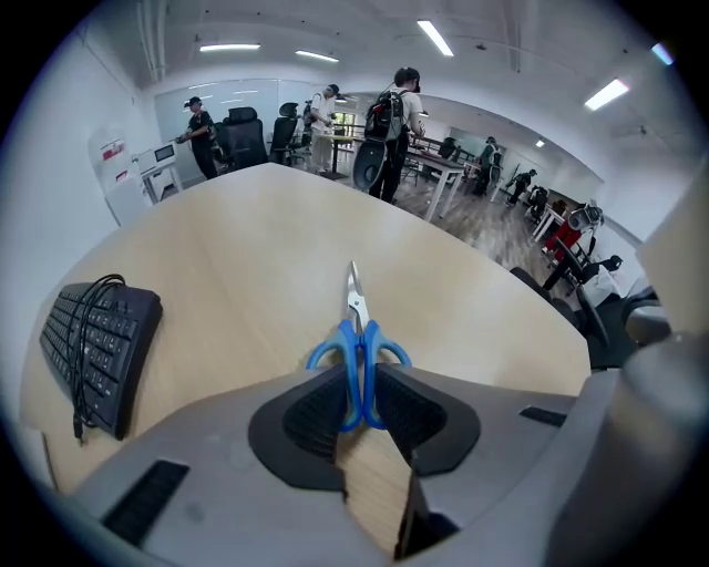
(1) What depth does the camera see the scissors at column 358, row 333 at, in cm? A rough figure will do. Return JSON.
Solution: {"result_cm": 13}
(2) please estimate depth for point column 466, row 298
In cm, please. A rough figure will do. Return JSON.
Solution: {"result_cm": 17}
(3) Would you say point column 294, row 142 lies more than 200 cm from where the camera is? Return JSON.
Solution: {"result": true}
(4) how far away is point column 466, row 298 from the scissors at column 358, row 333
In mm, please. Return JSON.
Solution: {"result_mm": 136}
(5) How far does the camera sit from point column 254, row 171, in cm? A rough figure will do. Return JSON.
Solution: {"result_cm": 42}
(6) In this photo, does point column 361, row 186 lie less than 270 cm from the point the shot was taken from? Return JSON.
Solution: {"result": true}
